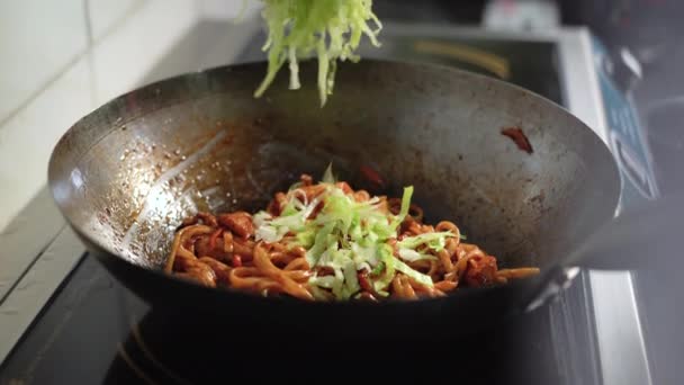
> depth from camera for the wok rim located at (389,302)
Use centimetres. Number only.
57.6
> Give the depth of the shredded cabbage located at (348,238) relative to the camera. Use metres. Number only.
0.749
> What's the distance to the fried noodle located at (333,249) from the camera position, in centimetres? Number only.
73.8
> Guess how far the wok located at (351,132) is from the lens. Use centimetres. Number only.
83.8
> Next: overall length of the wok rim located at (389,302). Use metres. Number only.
0.298
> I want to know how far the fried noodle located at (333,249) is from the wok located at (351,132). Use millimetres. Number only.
129
